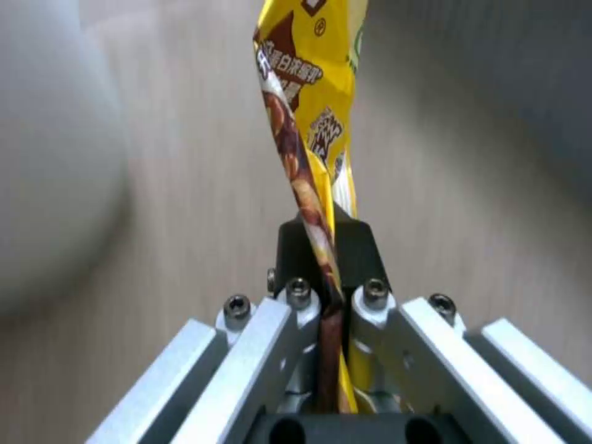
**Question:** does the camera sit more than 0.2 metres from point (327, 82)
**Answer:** No

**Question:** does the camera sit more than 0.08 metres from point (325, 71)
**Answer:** Yes

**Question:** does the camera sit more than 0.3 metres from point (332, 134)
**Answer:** No

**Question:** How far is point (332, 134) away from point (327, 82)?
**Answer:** It comes to 1.8 centimetres.

